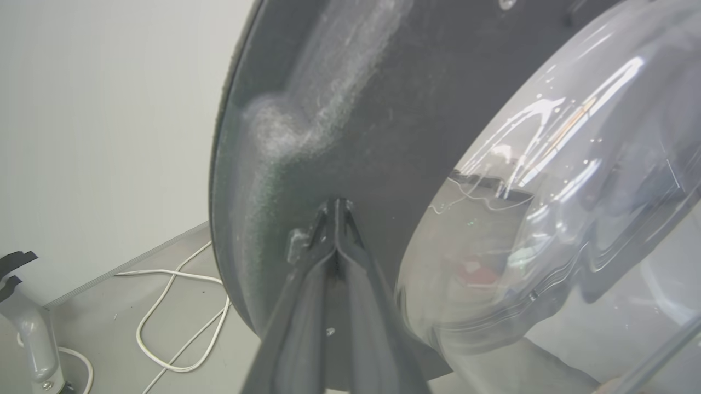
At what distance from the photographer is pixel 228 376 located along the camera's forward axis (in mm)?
539

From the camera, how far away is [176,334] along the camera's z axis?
613mm

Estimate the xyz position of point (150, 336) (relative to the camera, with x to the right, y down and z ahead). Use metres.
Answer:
(-0.459, 0.342, 0.607)

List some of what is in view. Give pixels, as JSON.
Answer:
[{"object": "grey stand", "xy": [30, 334]}, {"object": "door", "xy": [328, 109]}]

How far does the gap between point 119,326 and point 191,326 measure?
18.2 cm

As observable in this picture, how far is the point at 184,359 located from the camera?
22.22 inches

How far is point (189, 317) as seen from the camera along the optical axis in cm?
64.9

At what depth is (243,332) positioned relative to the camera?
61.6 centimetres

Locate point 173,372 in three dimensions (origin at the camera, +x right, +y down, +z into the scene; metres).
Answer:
(-0.362, 0.381, 0.543)

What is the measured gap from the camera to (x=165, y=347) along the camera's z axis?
0.588 m

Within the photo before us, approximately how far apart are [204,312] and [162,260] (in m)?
0.270

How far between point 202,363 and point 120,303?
321mm

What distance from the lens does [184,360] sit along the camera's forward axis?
0.562 metres

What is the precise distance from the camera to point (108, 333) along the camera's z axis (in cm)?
61.0
